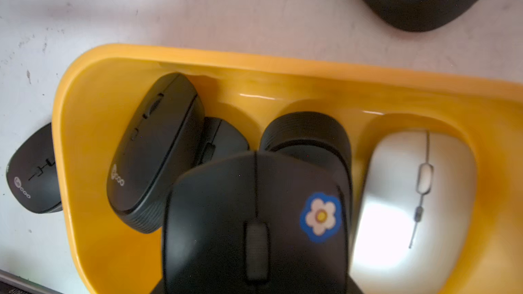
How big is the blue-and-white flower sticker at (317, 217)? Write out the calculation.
True size: about 1.4 cm
Edge pixels: (301, 213), (341, 224)
Size in pixels = sqrt((341 - 301)^2 + (224 - 213)^2) = 41 px
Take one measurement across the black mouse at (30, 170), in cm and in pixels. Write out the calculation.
True size: about 6.1 cm
Edge pixels: (27, 139), (36, 212)
Size in pixels = sqrt((36 - 27)^2 + (212 - 139)^2) = 74 px
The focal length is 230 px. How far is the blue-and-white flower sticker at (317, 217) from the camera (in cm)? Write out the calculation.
Depth = focal length * true size / size in pixels = 230 * 1.4 / 41 = 7.9 cm
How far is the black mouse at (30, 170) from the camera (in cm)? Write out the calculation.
Depth = focal length * true size / size in pixels = 230 * 6.1 / 74 = 19.0 cm
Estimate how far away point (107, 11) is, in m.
0.17
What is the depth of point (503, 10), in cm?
12.1
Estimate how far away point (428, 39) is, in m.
0.13
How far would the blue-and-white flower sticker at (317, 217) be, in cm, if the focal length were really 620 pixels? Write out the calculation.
Depth = focal length * true size / size in pixels = 620 * 1.4 / 41 = 21.2 cm
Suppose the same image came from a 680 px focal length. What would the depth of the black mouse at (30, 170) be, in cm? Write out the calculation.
Depth = focal length * true size / size in pixels = 680 * 6.1 / 74 = 56.1 cm
